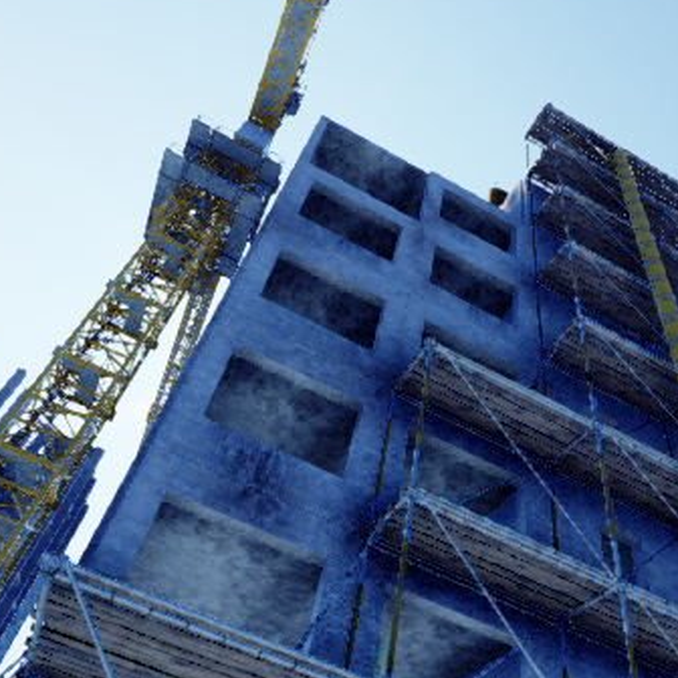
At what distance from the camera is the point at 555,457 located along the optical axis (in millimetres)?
14296

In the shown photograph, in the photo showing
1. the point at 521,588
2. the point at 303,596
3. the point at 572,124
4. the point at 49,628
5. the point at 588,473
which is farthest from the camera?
the point at 572,124

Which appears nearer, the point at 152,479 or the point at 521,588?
the point at 152,479

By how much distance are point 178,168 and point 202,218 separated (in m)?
2.99

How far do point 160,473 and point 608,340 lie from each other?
12133 millimetres

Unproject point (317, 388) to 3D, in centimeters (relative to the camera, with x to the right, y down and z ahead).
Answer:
(-45, 111, 1354)

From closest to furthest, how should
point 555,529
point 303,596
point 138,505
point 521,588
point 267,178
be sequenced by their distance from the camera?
point 138,505
point 521,588
point 303,596
point 555,529
point 267,178

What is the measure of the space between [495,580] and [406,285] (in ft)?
29.2

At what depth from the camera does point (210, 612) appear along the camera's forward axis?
13.0m

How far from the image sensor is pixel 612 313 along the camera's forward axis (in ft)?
69.2

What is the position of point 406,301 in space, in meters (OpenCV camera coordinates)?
(1.73, -0.84, 17.15)

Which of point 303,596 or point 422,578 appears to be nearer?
point 422,578

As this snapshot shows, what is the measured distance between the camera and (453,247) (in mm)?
20494

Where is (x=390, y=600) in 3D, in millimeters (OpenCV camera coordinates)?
(978, 4972, 11600)

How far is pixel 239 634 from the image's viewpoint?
5.50 meters

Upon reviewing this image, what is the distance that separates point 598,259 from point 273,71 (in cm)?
3220

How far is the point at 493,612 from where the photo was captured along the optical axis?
11.0 meters

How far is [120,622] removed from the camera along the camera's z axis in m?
5.87

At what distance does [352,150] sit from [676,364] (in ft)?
42.3

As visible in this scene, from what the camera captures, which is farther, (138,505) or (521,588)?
(521,588)

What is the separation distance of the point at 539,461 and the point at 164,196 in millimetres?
29457

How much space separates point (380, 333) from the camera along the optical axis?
51.3 feet

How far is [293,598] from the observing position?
478 inches
